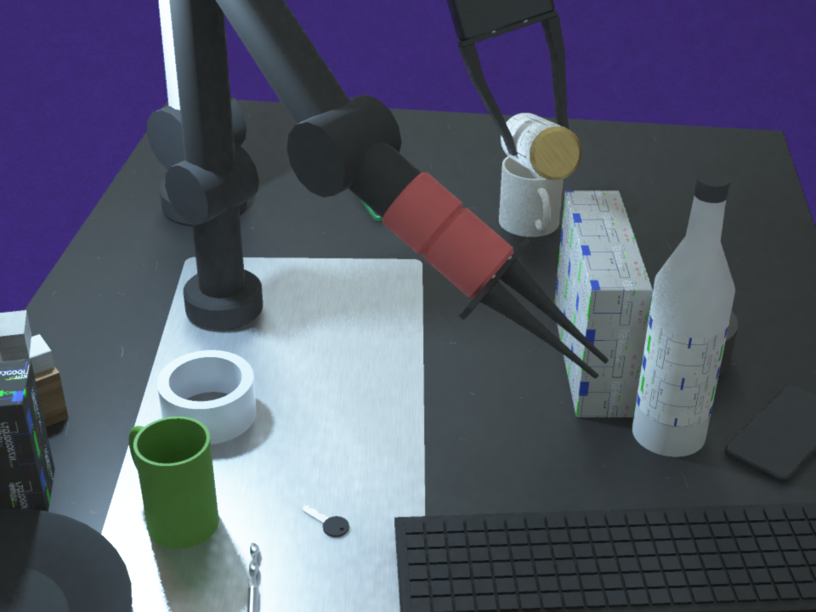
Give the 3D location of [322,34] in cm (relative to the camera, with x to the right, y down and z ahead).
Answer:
(-30.3, -96.4, 413.5)

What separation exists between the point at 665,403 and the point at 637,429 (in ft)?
0.203

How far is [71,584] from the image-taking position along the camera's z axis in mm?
1036

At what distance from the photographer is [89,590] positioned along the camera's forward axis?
1.026 m

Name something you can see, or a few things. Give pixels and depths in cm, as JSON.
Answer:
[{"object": "mug", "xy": [528, 201], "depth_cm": 152.4}]

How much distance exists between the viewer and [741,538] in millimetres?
1075

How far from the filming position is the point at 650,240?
1.547 metres

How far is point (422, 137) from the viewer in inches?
70.76

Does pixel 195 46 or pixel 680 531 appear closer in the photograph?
pixel 680 531

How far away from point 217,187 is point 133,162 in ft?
1.633

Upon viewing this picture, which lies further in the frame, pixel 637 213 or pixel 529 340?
pixel 637 213

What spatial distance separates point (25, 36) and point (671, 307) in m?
3.525

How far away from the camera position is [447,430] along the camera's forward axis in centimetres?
122.5

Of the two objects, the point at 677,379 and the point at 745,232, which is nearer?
the point at 677,379

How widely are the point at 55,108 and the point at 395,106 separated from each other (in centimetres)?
105.4

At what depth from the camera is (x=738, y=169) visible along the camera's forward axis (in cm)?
171.8

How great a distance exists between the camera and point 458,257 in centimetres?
102.3

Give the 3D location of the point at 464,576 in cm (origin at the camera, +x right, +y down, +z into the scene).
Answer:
(5.0, 24.0, 103.4)
